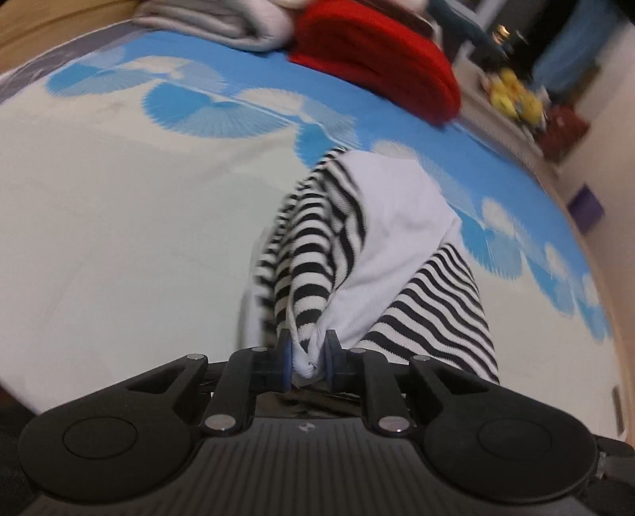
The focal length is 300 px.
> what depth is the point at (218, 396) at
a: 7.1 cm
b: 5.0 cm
a
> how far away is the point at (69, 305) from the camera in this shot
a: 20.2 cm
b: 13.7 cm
a
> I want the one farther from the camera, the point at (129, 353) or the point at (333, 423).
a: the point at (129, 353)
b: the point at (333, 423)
a
